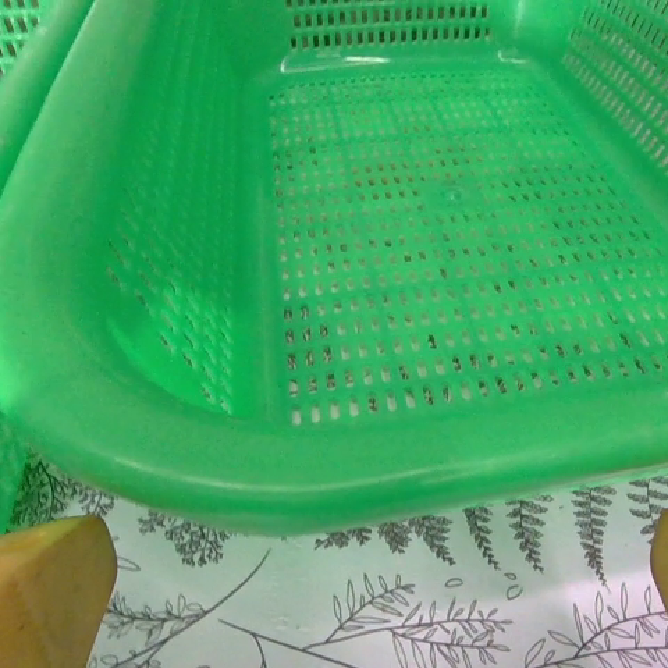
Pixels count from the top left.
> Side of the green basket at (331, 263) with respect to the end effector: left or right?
left
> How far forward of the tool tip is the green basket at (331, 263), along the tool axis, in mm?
157
